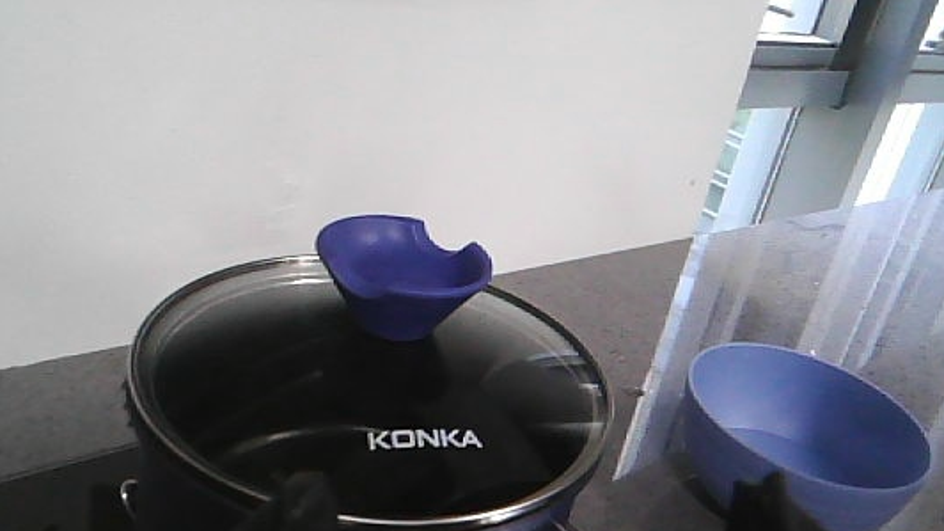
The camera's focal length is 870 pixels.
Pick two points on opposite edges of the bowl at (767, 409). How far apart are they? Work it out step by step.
Real size ≈ 13.7 cm
Edges: (684, 407), (925, 475)
Size in the image = √((925 − 684)² + (475 − 407)²) = 250 px
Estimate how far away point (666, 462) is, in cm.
55.2
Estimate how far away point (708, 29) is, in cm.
77.2
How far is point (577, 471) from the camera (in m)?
0.28
